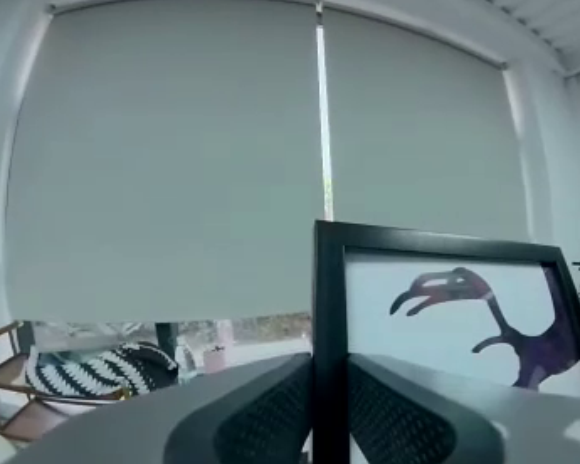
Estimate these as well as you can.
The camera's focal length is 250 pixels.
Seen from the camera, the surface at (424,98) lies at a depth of 136.9 cm.
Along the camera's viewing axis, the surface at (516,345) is 10.6 cm out.
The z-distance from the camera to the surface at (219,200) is 116.8 cm.
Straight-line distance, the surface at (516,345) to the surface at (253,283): 113.0 cm.
